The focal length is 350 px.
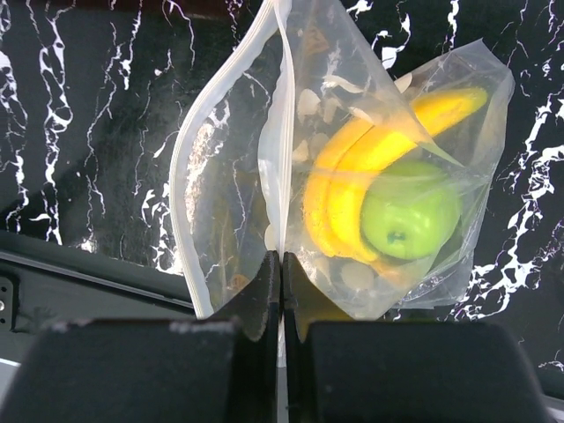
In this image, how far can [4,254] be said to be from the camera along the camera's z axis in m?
0.376

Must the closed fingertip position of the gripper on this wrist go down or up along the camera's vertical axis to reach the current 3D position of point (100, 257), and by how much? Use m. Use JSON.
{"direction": "down", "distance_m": 0.026}

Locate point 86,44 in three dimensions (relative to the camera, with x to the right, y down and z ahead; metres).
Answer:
(-0.186, -0.160, 0.319)

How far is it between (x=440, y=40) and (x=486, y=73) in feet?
0.159

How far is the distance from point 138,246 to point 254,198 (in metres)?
0.135

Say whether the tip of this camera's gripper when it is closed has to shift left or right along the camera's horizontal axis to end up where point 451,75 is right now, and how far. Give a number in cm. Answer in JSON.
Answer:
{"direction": "right", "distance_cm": 14.7}

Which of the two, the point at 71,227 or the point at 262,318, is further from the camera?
the point at 71,227

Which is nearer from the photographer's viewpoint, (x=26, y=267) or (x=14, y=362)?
(x=26, y=267)

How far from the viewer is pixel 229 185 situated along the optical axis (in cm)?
33.7

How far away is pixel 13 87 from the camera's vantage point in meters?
0.333

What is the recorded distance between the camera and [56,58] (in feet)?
1.063

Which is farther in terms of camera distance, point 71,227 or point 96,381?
point 71,227

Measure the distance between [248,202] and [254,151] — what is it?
0.163ft

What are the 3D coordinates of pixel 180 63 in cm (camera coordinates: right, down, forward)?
(-9.7, -13.9, 31.6)

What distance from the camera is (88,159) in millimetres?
344

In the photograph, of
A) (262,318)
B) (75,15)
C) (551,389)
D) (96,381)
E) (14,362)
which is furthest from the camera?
(14,362)

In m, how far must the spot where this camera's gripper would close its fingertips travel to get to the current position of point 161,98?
0.247

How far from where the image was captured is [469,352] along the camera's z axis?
33mm

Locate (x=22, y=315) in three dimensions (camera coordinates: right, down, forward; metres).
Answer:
(-0.300, 0.114, 0.389)

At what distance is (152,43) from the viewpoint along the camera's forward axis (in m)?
0.314

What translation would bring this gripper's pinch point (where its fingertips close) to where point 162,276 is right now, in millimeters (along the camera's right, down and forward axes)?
(-130, 46, 219)

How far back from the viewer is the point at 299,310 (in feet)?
0.278

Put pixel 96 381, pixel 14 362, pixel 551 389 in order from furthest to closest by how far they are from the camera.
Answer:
pixel 14 362 > pixel 551 389 > pixel 96 381

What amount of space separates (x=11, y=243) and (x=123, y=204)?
14.3 centimetres

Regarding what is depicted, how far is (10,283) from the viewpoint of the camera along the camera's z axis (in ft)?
1.232

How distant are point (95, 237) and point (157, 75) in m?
0.180

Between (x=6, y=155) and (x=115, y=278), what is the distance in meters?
0.167
